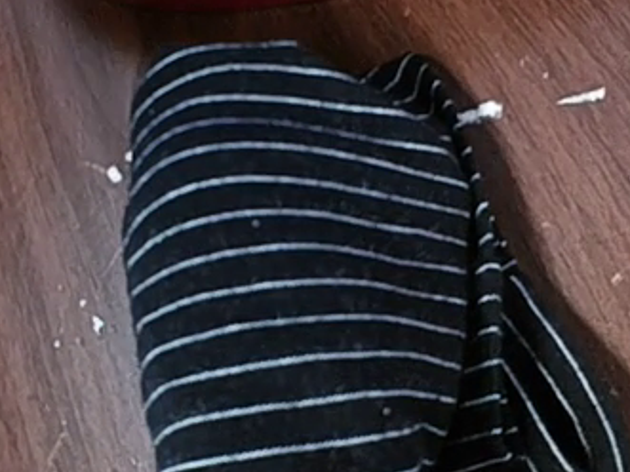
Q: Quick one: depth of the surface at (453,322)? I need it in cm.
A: 9.6cm.
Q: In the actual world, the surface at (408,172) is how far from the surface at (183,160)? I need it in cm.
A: 3.7cm.
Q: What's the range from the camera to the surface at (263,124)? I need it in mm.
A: 95mm.
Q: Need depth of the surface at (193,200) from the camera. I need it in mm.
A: 87mm.
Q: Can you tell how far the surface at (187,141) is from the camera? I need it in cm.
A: 9.2cm.
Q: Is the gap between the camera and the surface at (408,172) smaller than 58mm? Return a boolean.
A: False
